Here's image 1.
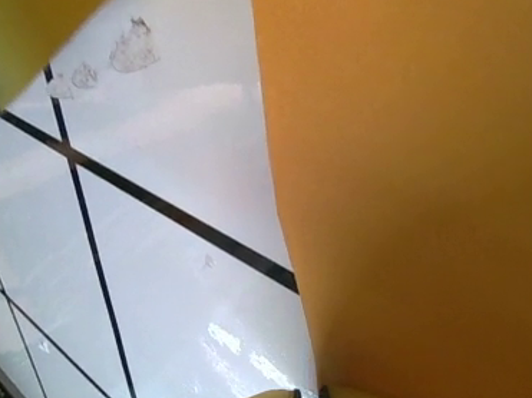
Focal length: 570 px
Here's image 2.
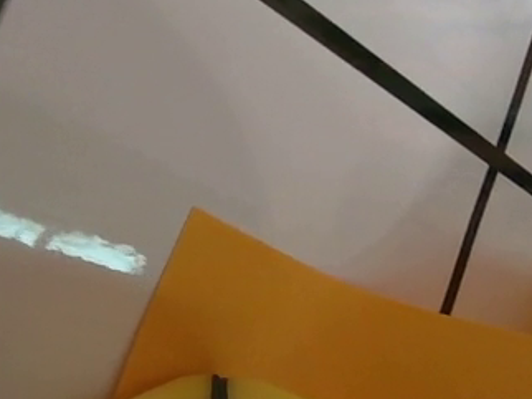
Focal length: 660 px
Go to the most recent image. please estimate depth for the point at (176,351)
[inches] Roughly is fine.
The depth of the point at (176,351) is 4 inches.

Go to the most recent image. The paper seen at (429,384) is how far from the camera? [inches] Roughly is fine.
The distance from the camera to the paper seen at (429,384) is 4 inches.

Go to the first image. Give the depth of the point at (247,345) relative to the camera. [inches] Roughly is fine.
Measured from the camera, the point at (247,345) is 4 inches away.

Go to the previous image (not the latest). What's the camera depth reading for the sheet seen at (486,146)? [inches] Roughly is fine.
Seen from the camera, the sheet seen at (486,146) lies at a depth of 2 inches.

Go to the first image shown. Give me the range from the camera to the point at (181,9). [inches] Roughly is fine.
Along the camera's viewing axis, the point at (181,9) is 3 inches out.

